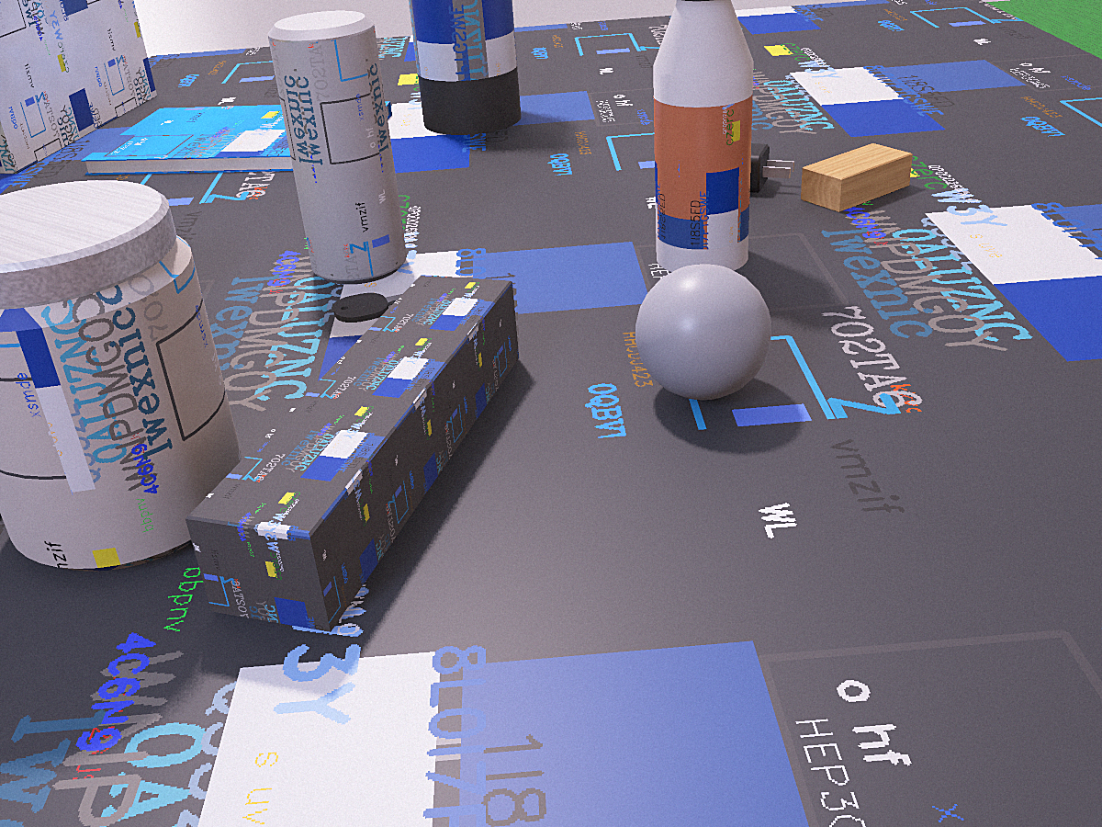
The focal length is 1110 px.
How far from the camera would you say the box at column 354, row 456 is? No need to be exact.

Roughly 38 cm from the viewpoint.

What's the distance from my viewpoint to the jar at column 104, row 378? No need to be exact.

The depth is 36 cm.

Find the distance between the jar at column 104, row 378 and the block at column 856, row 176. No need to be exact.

Approximately 45 cm.

